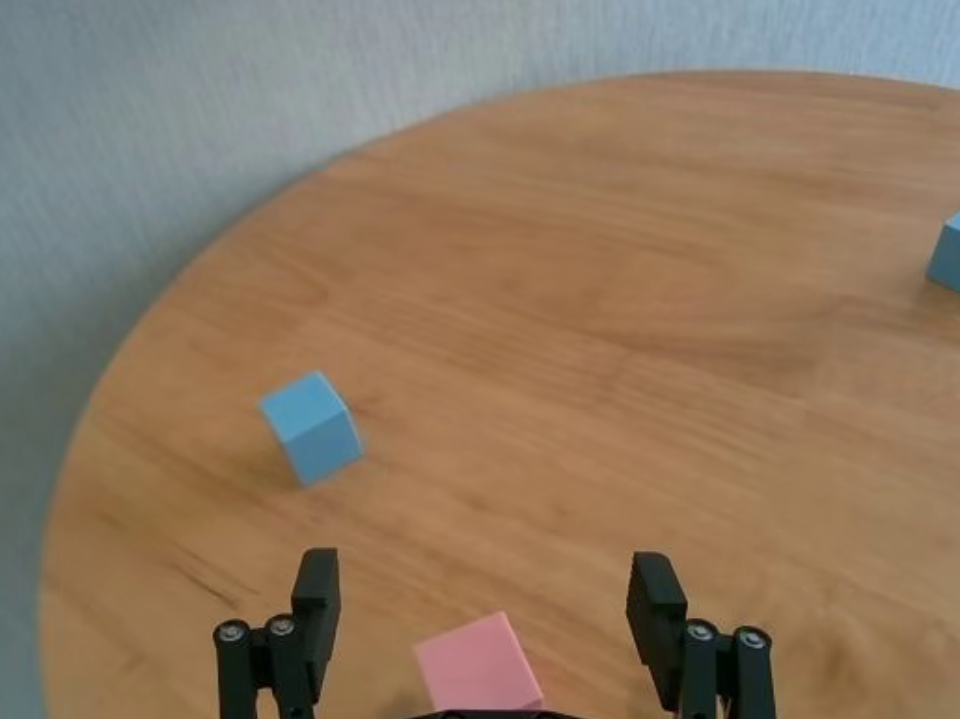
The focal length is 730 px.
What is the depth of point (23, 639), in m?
0.655
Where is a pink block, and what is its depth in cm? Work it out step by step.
Pixel: (480, 662)
Edge pixels: (430, 694), (524, 658)
Apparent size = sqrt((524 - 430)**2 + (694 - 658)**2) = 101 px
Physical size ~ 2.9 cm
Distance = focal length * physical size / apparent size = 730 * 2.9 / 101 = 21.0 cm
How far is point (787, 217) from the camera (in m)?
0.392
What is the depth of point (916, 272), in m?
0.347
